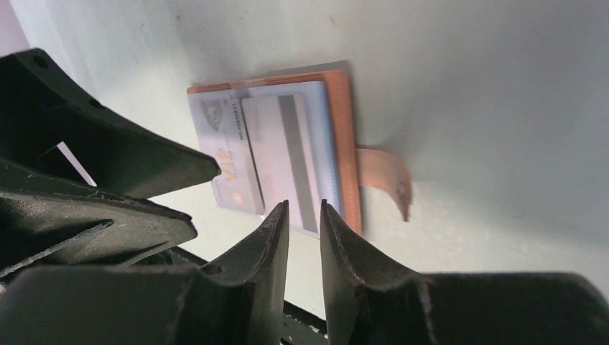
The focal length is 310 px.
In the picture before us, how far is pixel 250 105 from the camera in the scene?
0.20 meters

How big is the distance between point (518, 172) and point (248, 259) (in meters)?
0.11

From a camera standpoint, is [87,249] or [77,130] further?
[77,130]

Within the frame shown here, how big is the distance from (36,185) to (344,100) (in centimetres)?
13.8

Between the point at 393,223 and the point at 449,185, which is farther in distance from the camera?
the point at 393,223

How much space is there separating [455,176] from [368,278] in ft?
0.29

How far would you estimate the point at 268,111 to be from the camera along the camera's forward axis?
7.35 inches

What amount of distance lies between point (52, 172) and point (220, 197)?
0.363 ft

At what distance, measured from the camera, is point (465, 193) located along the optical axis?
0.13 metres

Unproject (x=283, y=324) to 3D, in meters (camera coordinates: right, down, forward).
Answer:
(-0.023, 0.144, 0.292)

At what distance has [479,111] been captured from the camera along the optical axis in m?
0.12

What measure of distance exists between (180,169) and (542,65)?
7.19 inches

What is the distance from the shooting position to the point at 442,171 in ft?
0.45

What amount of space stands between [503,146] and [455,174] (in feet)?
0.07

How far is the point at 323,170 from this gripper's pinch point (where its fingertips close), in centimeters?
3.2

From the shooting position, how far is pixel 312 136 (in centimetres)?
17.1

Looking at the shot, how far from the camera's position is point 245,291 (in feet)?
0.14

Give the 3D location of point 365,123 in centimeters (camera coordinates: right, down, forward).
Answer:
(2.9, -2.5, 15.5)

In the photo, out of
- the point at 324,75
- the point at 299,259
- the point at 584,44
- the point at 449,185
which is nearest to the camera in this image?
the point at 584,44

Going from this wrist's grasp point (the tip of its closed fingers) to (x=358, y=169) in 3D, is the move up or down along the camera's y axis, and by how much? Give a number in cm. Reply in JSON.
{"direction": "up", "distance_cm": 1.9}

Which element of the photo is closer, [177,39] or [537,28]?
[537,28]

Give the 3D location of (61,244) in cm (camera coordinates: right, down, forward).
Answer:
(-10.9, 3.2, 13.5)

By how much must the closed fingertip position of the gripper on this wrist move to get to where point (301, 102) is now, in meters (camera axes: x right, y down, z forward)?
(-0.002, -0.055, 0.020)

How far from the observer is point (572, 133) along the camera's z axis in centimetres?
10.3

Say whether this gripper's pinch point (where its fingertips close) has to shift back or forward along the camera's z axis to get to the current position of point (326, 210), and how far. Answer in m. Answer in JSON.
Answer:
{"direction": "back", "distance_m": 0.022}

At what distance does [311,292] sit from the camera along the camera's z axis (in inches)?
9.64

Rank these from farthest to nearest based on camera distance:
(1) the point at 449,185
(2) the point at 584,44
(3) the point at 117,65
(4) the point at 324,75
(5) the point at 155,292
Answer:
(3) the point at 117,65 → (4) the point at 324,75 → (1) the point at 449,185 → (2) the point at 584,44 → (5) the point at 155,292
